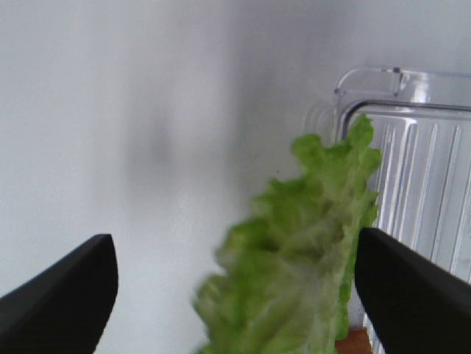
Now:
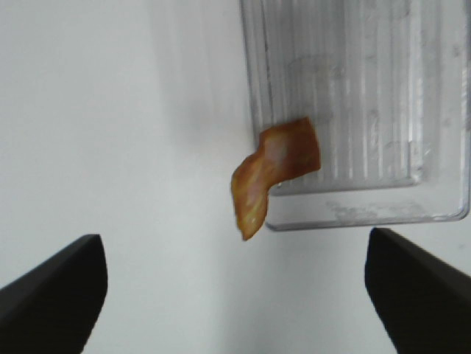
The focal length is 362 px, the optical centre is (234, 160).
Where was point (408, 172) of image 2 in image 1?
out of view
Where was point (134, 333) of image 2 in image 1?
out of view
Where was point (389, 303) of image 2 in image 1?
on the gripper
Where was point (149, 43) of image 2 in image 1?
[157, 199]
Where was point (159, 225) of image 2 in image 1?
out of view
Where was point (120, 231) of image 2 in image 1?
out of view
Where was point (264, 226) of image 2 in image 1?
out of view
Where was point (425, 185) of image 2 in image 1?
out of view
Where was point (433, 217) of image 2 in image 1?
out of view
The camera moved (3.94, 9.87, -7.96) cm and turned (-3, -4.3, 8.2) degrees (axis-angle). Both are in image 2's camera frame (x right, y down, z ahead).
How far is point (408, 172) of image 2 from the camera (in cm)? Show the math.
In image 1: out of view, so can't triangulate
Estimated depth ≈ 28.1 cm
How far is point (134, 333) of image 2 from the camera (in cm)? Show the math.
In image 1: out of view, so can't triangulate
Estimated depth ≈ 32.0 cm
